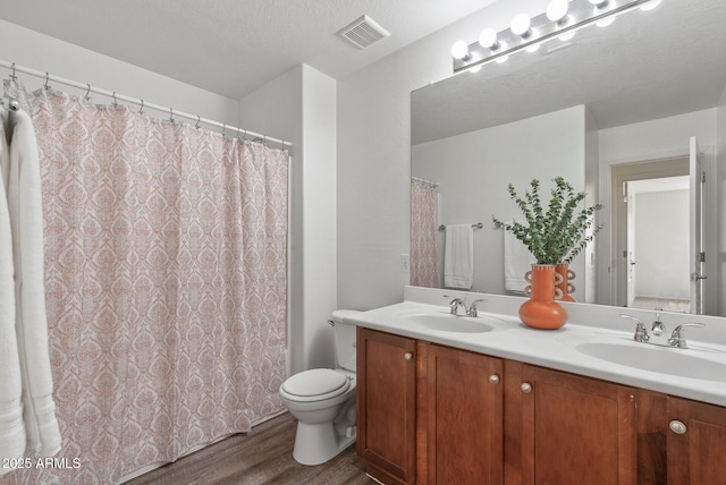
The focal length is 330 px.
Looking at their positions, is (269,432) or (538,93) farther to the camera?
(269,432)

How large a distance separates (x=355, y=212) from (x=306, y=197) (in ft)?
1.23

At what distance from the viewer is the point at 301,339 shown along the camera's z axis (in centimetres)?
242

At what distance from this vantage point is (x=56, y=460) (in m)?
1.55

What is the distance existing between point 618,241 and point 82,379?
257 cm

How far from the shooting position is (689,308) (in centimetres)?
132

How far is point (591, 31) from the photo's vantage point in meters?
1.50

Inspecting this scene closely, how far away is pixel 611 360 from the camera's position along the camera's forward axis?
4.20 ft

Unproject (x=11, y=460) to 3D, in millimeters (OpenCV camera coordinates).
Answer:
(-790, 491, 750)

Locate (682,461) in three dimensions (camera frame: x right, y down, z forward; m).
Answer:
(0.86, 0.59, 0.90)

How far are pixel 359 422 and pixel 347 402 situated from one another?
1.31ft

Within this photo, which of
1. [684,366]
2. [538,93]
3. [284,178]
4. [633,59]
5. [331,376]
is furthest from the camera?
[284,178]

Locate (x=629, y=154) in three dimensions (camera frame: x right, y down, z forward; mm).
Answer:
(1160, -383, 1453)

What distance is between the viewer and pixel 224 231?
2150mm

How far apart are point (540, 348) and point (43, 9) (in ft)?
9.77

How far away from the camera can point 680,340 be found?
1193 mm

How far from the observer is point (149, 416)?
1811 millimetres

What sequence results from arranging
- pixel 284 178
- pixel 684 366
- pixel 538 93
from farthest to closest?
pixel 284 178 > pixel 538 93 > pixel 684 366

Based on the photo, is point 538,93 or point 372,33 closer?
point 538,93

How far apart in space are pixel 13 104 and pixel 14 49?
1.85m

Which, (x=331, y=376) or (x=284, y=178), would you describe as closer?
(x=331, y=376)

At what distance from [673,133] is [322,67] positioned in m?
2.08

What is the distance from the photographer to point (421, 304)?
2.08 meters
